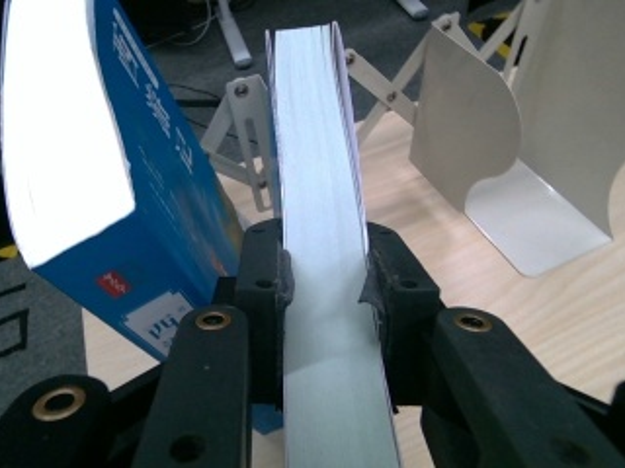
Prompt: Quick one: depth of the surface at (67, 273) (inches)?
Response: 3.9 inches

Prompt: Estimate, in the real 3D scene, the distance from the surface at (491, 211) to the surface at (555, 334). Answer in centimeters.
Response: 11.7 centimeters

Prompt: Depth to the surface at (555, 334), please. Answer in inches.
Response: 12.7 inches

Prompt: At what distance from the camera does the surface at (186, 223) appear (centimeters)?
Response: 15.4 centimeters

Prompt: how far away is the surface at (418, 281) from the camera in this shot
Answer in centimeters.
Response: 8.2 centimeters

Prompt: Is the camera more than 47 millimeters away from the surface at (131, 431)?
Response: yes

